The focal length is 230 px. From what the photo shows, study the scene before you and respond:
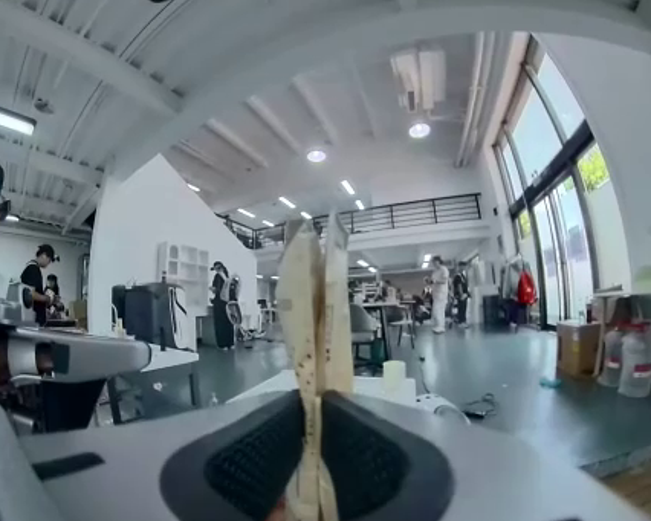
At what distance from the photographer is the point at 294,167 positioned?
27.184ft

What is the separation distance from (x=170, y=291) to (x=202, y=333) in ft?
7.095

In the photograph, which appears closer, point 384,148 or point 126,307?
point 126,307

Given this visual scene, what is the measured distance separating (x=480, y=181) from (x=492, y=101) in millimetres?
2456

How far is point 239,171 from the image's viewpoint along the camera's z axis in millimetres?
8724

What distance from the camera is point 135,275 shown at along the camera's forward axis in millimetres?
2971

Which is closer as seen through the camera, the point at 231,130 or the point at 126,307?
the point at 126,307

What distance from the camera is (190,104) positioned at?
1597mm

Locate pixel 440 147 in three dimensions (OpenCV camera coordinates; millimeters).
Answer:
(3634, -3602, 6554)

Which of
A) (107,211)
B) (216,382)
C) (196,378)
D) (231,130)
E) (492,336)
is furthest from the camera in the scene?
(231,130)

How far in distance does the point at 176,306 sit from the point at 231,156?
7.097 metres

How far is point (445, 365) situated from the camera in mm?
2344

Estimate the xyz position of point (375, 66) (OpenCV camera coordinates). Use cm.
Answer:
(118.6, -457.6, 454.1)

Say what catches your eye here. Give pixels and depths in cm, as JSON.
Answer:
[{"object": "cup", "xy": [393, 376], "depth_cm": 77.4}]

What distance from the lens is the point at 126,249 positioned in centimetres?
287.3

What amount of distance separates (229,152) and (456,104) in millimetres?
7265

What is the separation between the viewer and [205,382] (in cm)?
205.3

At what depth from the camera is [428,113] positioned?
517.5cm
